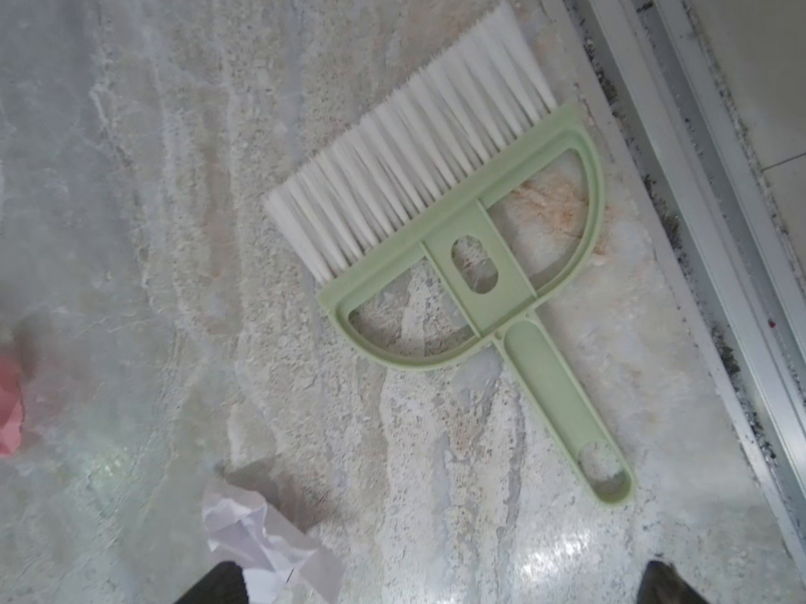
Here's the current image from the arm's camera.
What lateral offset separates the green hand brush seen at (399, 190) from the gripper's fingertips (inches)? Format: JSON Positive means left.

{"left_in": 0.4}

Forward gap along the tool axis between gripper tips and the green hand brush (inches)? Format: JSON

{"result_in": 4.2}

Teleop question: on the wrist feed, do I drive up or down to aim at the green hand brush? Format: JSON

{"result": "up"}

